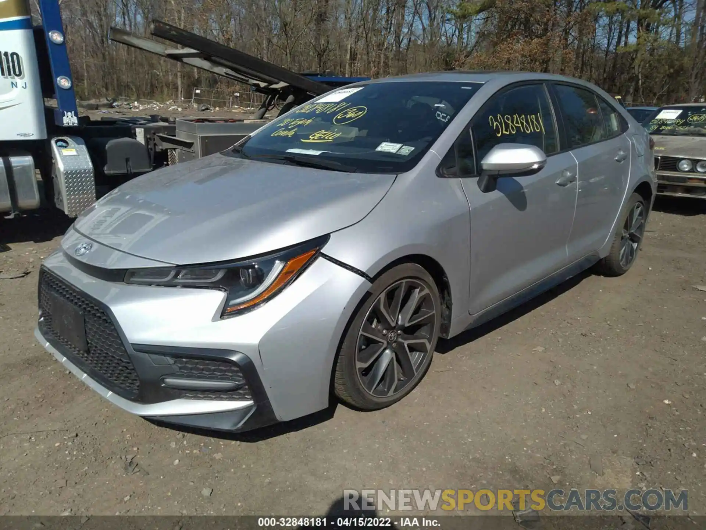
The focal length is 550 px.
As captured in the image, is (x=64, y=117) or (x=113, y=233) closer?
(x=113, y=233)

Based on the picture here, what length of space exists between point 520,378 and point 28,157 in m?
5.12

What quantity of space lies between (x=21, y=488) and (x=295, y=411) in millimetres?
1209

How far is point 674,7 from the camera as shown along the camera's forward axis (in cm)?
3256

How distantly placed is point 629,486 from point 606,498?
0.15 meters

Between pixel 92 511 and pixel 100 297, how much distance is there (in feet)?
2.88

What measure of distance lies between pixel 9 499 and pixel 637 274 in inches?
201

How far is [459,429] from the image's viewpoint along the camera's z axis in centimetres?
283

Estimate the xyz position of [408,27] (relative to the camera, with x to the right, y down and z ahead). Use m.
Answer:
(3.53, -15.17, 35.31)

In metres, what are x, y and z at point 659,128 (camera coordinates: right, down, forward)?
(5.01, -2.23, 9.04)

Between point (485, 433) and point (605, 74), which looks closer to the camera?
point (485, 433)

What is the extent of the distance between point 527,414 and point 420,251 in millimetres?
1086

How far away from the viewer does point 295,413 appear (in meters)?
2.47

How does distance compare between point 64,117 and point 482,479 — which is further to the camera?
point 64,117

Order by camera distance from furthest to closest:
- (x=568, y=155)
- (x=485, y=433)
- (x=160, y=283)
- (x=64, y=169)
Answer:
1. (x=64, y=169)
2. (x=568, y=155)
3. (x=485, y=433)
4. (x=160, y=283)

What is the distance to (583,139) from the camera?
13.3 feet

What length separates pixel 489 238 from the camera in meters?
3.15

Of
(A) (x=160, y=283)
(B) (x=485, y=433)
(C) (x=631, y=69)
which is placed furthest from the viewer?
(C) (x=631, y=69)

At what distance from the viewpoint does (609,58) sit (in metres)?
35.4

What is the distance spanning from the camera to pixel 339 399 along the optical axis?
9.25 feet

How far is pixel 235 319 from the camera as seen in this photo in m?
2.26

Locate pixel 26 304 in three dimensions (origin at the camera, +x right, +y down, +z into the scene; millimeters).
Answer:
(-2497, 302, 4230)

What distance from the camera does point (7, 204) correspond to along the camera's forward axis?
5.46 meters
